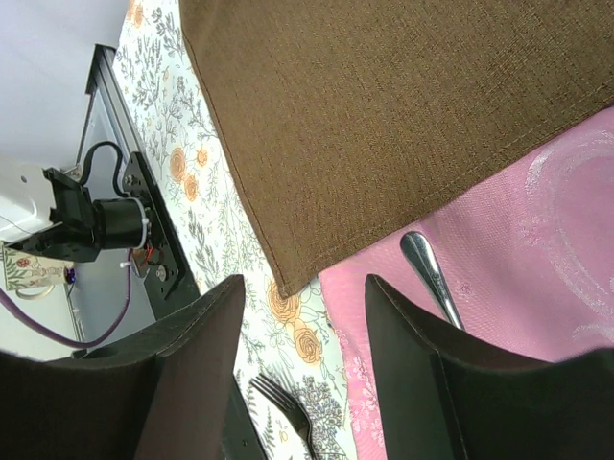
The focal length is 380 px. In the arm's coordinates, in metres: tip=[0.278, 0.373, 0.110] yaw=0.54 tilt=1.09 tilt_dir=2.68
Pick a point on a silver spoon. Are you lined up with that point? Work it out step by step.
Silver spoon: pixel (429, 274)
Spot straight below the gripper: (417, 265)
Gap right in the picture ≈ 0.007 m
Gap up in the picture ≈ -0.004 m
Picture right, in the arm's axes = (cos(yaw), sin(yaw)) = (cos(0.54), sin(0.54)) = (0.858, 0.514)
Picture up, in the arm's axes = (-sin(yaw), cos(yaw)) = (-0.514, 0.858)
Move = gap right × picture right + gap up × picture up = 0.007 × (0.858, 0.514) + (-0.004) × (-0.514, 0.858) = (0.008, 0.000) m
New position = tip + move = (0.278, 0.373) + (0.008, 0.000) = (0.286, 0.373) m
Length of the move = √(0.008² + 0.000²) = 0.008 m
Lined up (within 0.02 m)? 0.008 < 0.02, so yes
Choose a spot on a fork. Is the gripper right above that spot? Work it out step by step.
Fork: pixel (286, 401)
Spot straight below the gripper: (417, 265)
Gap right in the picture ≈ -0.118 m
Gap up in the picture ≈ -0.121 m
Picture right, in the arm's axes = (cos(yaw), sin(yaw)) = (cos(0.54), sin(0.54)) = (0.858, 0.514)
Picture up, in the arm's axes = (-sin(yaw), cos(yaw)) = (-0.514, 0.858)
Move = gap right × picture right + gap up × picture up = -0.118 × (0.858, 0.514) + (-0.121) × (-0.514, 0.858) = (-0.039, -0.164) m
New position = tip + move = (0.278, 0.373) + (-0.039, -0.164) = (0.239, 0.209) m
Length of the move = √((-0.039)² + (-0.164)²) = 0.169 m
Lined up (within 0.02 m)? 0.169 ≥ 0.02, so no
